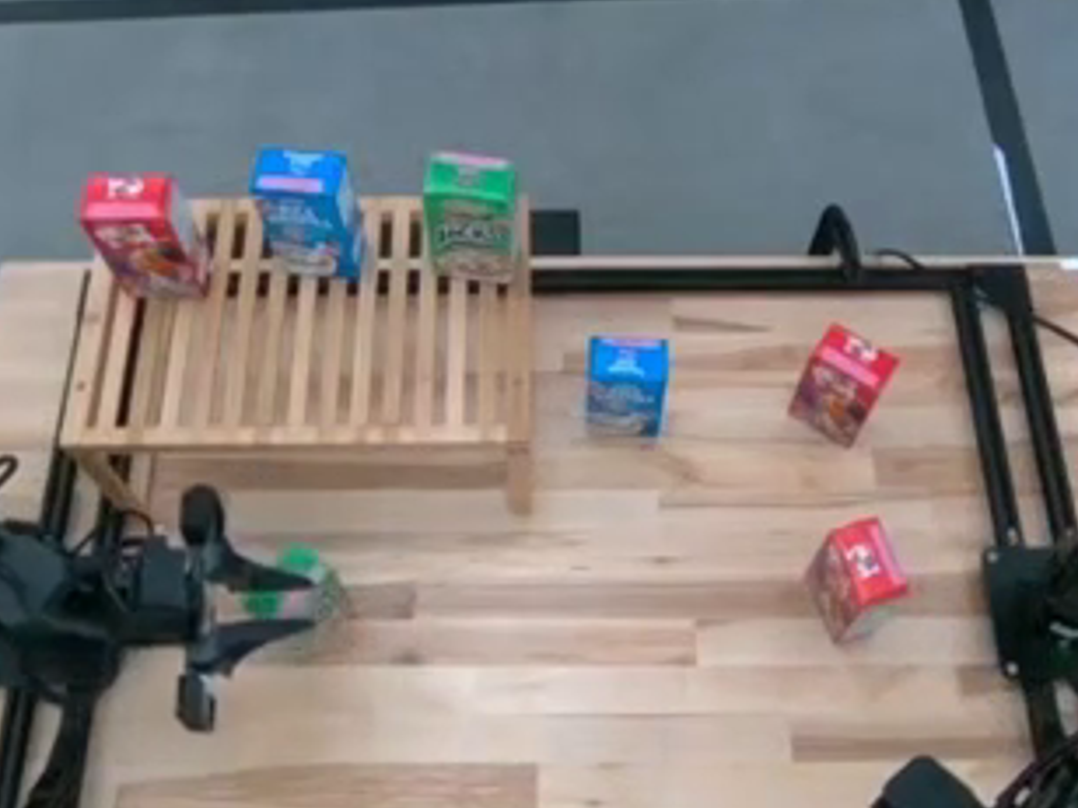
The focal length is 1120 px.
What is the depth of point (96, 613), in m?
0.825
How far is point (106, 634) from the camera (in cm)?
82.8
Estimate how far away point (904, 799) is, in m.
0.730
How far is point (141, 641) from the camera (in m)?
0.836
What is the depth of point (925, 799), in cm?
72.9
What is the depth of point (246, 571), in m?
0.860
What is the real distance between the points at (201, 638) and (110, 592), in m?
0.077
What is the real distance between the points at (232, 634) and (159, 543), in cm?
9.1
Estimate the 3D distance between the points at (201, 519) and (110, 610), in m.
0.093
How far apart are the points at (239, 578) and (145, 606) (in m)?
0.099
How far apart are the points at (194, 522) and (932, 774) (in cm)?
56.2
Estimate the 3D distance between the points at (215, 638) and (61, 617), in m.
0.107
